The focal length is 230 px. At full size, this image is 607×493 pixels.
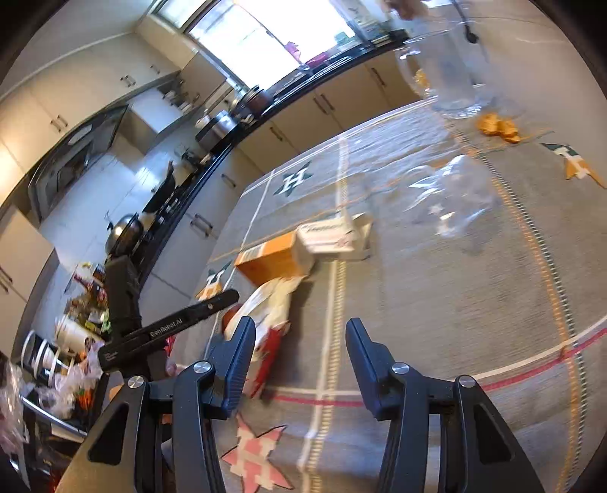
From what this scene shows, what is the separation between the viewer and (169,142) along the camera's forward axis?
5.440 feet

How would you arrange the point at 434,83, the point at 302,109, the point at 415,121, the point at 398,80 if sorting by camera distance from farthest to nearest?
the point at 302,109, the point at 398,80, the point at 415,121, the point at 434,83

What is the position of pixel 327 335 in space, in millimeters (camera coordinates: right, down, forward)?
(27, 70, 214)

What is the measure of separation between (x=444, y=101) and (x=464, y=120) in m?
0.054

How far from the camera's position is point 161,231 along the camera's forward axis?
41.97 inches

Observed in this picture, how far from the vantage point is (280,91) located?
158.9cm

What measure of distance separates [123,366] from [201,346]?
0.587 ft

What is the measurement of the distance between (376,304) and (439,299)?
0.192ft

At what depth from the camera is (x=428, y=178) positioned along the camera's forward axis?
241 millimetres

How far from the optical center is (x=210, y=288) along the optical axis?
42.5cm

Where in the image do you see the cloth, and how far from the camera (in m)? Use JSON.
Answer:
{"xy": [436, 303], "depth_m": 0.164}

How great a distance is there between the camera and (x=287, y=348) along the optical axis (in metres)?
0.233

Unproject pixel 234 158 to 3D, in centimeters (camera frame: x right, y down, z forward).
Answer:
(-47.3, -75.1, 152.6)

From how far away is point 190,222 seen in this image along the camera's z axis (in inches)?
45.11

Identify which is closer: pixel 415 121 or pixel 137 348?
pixel 137 348

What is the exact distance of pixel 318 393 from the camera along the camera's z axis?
0.182 meters

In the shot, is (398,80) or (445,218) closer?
(445,218)
